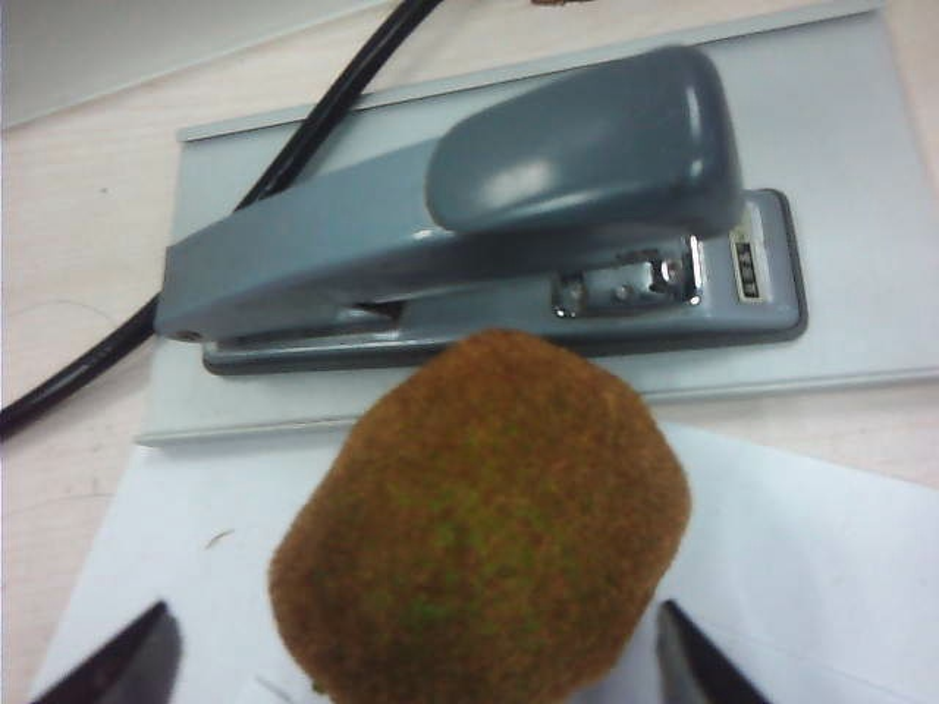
hmm, the white paper sheet at pixel (822, 556)... left of my hand or right?
Right

Which is closer, the grey metal stapler at pixel (484, 235) or the pale grey flat plate at pixel (851, 163), to the gripper fingertips?
The grey metal stapler

Distance the end effector must still advance to come level with the white paper sheet at pixel (822, 556)?
~2.6 centimeters

